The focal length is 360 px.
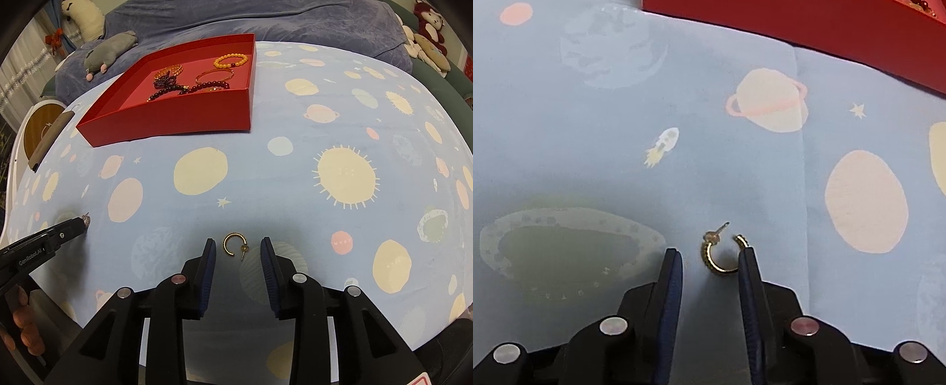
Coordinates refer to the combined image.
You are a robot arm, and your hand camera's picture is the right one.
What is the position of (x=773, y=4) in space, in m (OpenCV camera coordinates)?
(0.031, -0.089, 0.151)

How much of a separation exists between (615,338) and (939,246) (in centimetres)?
15.9

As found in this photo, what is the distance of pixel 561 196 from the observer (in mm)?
133

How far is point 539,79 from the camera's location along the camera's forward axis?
14.6 cm

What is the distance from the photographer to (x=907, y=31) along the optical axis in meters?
0.149

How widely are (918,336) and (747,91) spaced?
0.140m

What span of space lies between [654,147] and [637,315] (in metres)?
0.078

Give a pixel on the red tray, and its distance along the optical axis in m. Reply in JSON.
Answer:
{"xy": [831, 19], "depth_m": 0.154}

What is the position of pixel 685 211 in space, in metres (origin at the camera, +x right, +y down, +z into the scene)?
(-0.009, 0.008, 0.139)

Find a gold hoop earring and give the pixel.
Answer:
[721,255]

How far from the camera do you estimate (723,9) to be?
159 millimetres

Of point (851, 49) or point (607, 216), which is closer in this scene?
point (607, 216)

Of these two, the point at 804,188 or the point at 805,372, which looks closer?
the point at 805,372

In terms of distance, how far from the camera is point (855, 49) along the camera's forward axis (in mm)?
170

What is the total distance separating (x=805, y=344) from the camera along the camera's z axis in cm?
7.1

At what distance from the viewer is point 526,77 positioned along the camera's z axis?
146mm

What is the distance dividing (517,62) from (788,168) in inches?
5.43

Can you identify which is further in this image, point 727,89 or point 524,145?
point 727,89

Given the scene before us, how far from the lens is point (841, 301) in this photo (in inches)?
5.30
